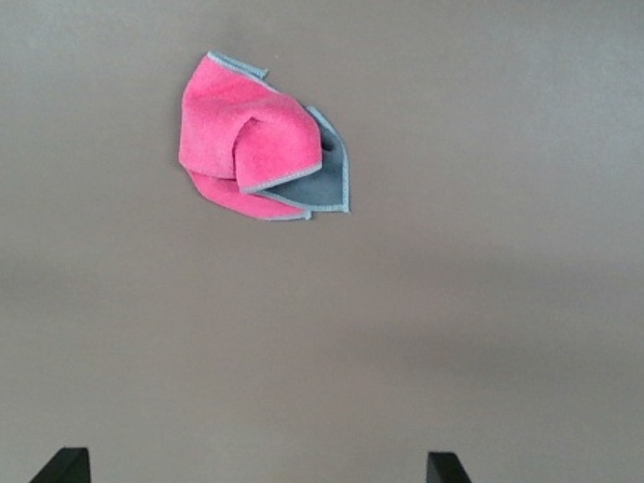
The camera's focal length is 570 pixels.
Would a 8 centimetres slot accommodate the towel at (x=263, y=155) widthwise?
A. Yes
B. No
B
